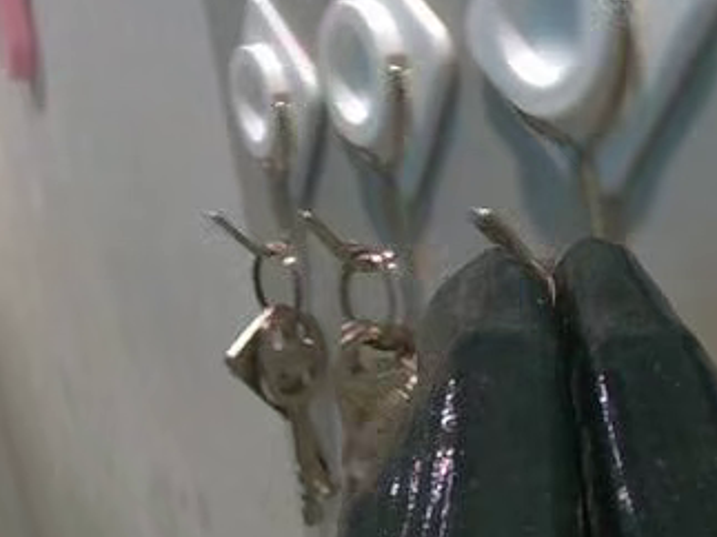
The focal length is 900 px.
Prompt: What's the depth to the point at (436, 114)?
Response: 15.8 cm

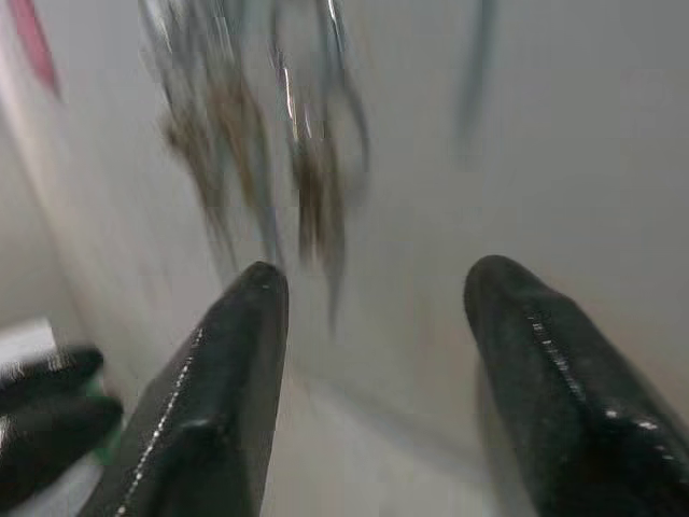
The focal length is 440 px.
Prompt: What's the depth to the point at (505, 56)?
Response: 8.5 cm

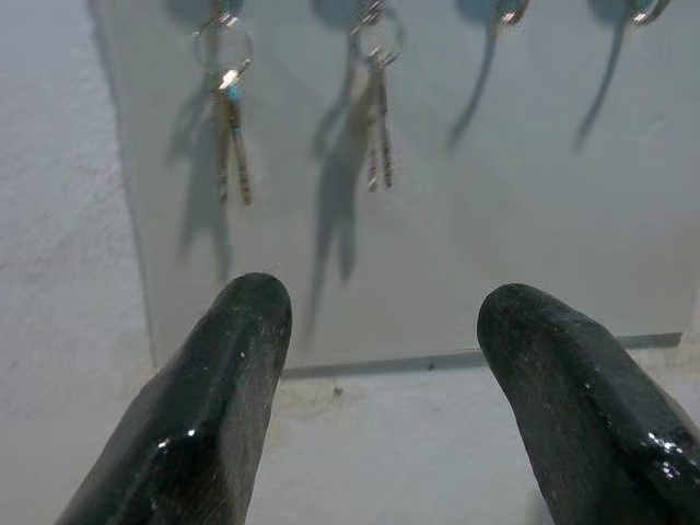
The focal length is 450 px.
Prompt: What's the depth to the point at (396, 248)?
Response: 21.9 cm

